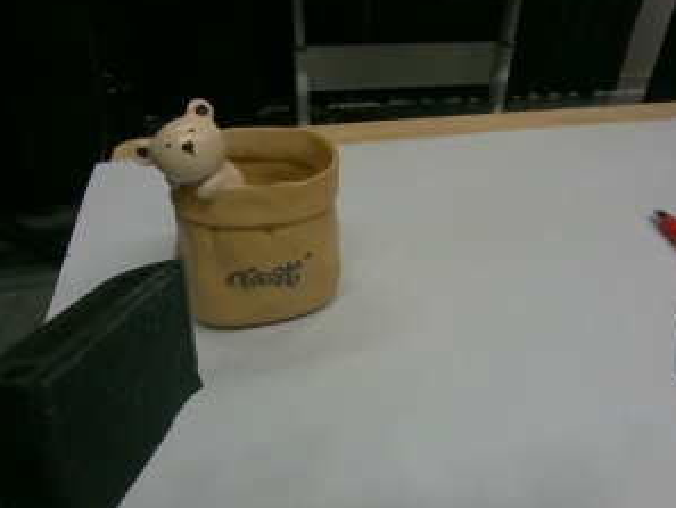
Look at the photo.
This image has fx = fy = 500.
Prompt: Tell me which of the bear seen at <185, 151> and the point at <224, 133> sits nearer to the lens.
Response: Closer: the bear seen at <185, 151>

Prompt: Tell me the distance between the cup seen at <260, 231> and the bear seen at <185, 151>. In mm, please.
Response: My estimate is 46 millimetres.

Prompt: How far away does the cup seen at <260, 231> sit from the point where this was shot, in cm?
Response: About 22.0 centimetres from the camera.

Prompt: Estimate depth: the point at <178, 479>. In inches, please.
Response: 7.5 inches.

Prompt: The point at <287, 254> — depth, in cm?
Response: 23.0 centimetres, roughly.

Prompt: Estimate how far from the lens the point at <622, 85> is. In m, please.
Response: It's roughly 2.545 metres from the lens.

